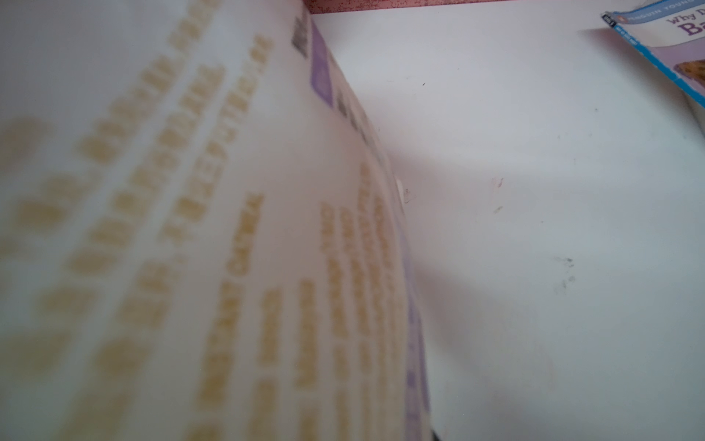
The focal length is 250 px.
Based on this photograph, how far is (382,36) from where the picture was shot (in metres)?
0.387

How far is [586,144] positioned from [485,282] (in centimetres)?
16.0

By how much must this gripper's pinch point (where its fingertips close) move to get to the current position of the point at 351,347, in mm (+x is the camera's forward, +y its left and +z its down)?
(-43, 0, -25)

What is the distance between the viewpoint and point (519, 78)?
0.932ft

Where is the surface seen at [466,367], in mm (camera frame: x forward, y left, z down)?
(168, -81, 96)

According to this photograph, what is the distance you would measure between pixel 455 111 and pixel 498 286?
18.5 centimetres

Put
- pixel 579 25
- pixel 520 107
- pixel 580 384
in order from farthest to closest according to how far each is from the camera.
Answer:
pixel 579 25, pixel 520 107, pixel 580 384

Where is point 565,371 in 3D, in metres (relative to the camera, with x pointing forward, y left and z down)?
(0.156, -0.137, 0.091)

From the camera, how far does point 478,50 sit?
32.4 cm

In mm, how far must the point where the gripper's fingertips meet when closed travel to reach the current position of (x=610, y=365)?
175

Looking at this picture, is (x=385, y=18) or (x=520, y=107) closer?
(x=520, y=107)

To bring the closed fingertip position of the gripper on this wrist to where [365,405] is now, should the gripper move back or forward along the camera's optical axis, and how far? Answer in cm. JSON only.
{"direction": "back", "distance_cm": 4.2}

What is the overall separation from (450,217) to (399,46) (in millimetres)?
276

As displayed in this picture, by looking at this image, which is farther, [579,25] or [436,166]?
[579,25]

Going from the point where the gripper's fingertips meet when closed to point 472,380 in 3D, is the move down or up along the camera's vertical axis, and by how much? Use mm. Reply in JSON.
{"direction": "down", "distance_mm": 51}

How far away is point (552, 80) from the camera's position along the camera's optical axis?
27.2 cm

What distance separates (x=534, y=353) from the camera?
0.536ft

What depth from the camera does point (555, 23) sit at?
0.318 metres

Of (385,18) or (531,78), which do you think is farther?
(385,18)

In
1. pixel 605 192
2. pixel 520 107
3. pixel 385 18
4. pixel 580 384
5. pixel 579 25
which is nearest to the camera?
pixel 580 384

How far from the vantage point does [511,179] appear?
225 mm

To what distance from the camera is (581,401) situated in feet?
0.486

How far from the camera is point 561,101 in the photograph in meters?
0.256

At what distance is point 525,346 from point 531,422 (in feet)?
0.128

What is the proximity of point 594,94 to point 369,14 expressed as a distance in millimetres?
349

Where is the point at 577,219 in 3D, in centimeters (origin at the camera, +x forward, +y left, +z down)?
(19.7, -18.3, 0.3)

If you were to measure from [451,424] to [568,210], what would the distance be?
0.176 metres
